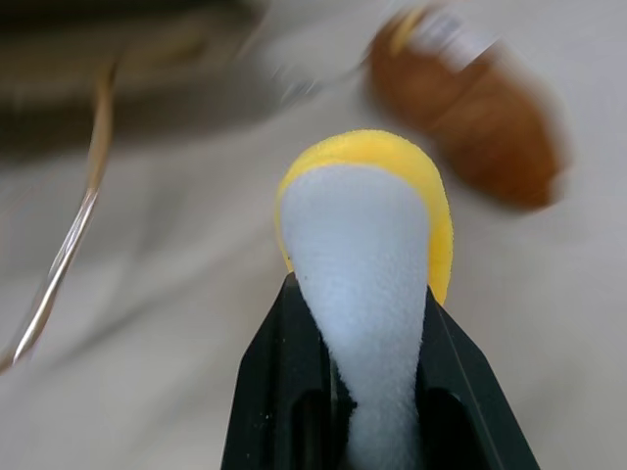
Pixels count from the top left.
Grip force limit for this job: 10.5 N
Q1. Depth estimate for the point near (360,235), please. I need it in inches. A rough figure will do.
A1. 3

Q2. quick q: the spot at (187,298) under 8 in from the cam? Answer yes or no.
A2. Yes.

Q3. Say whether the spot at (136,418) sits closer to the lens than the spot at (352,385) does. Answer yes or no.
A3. No.

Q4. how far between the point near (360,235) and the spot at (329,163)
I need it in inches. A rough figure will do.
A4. 1

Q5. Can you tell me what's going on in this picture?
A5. A dark gripper holds a soft, fuzzy white and yellow object above a pale surface, with a blurry brown object and a thin, shiny curved strand nearby.

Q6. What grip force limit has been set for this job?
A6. 10.5 N

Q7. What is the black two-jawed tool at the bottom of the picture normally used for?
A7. It is used for grasping and holding objects.

